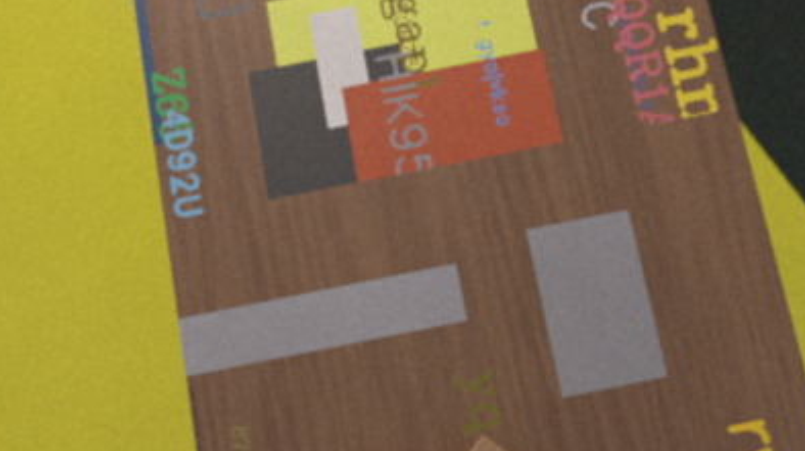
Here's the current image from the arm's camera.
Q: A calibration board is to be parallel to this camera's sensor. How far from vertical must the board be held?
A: 73 degrees
